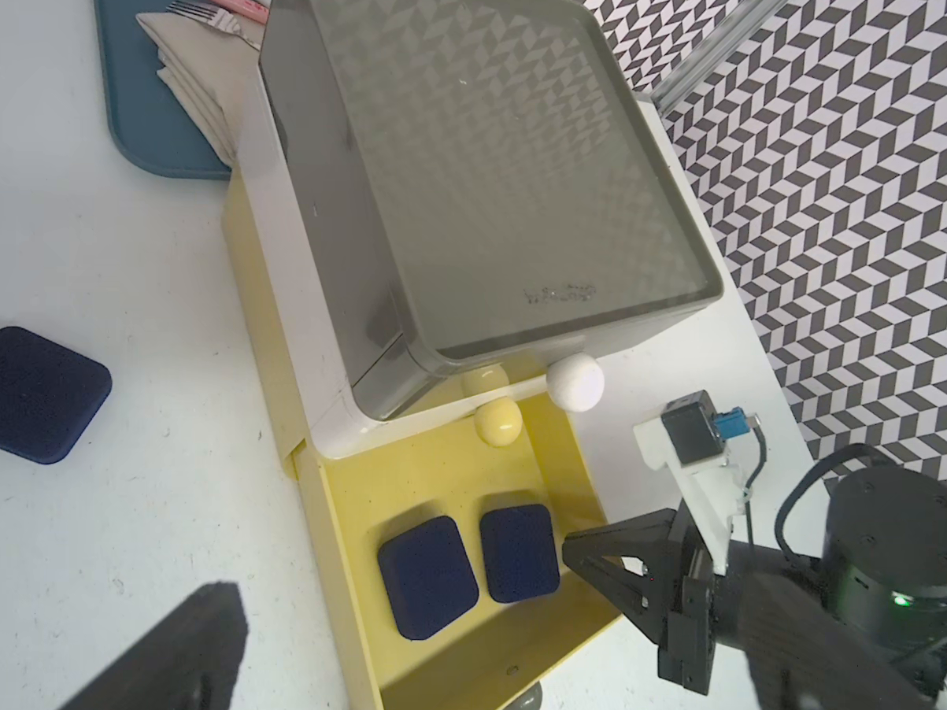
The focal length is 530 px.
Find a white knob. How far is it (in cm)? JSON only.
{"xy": [576, 380], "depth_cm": 26.6}
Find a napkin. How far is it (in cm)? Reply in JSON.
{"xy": [209, 61], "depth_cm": 40.5}
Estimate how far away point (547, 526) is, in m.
0.41
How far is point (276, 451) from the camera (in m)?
0.35
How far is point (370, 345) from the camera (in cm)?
22.1
